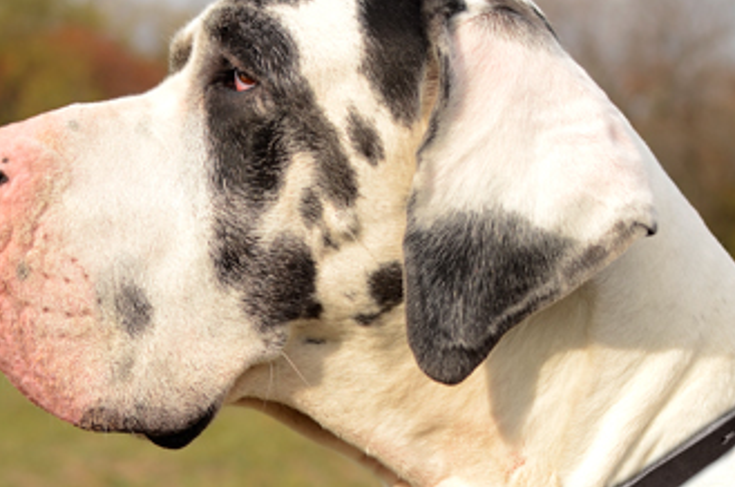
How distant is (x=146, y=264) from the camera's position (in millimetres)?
1973

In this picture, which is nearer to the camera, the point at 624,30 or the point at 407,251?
the point at 407,251

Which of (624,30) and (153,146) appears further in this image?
(624,30)

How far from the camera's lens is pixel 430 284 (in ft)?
5.95

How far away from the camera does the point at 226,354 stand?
2002mm

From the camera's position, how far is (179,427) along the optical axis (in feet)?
6.61

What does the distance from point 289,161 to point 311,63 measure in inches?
7.2

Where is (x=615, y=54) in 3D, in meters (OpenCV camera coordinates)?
(7.77, -5.91, 35.05)

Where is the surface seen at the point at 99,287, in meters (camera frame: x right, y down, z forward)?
(-0.47, 0.08, 1.95)

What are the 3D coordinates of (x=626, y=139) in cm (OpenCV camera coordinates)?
(42, -17, 181)

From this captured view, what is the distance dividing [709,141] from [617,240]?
1462 inches

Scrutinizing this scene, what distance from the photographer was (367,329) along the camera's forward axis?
2.04 metres

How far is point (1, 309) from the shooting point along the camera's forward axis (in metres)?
1.99

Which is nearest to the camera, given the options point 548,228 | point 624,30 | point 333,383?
point 548,228

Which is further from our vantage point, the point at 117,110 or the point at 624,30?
the point at 624,30

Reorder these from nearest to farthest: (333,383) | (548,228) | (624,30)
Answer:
(548,228), (333,383), (624,30)

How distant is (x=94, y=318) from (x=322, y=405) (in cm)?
46

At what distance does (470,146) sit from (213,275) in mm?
521

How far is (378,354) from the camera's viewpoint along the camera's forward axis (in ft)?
6.74

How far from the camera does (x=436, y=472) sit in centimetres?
207

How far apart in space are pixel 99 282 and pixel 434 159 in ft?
2.06

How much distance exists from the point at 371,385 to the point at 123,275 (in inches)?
19.5

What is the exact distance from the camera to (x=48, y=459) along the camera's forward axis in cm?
1054
